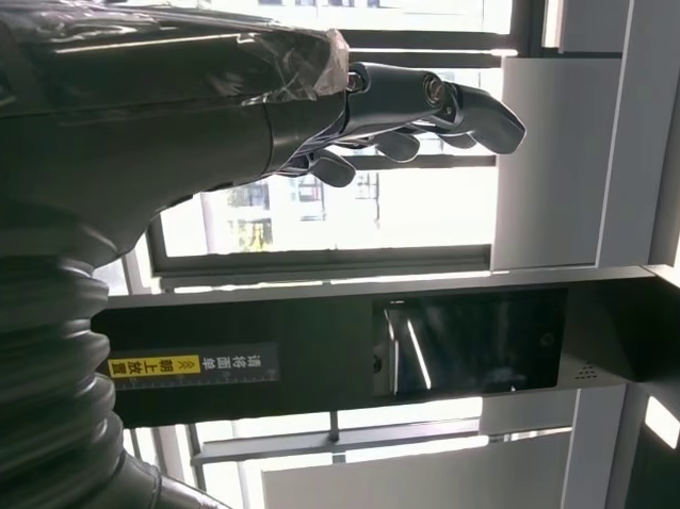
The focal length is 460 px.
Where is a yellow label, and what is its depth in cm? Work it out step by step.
Pixel: (183, 364)
Endpoints: (109, 369), (200, 364)
Apparent span = sqrt((200 - 109)^2 + (369 - 364)^2) = 91 px
Real span ≈ 9.9 cm
Distance = focal length * real span / apparent span = 460 * 9.9 / 91 = 50.0 cm
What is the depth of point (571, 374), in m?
0.57
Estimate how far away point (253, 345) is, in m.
0.52
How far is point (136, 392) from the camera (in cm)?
52.2
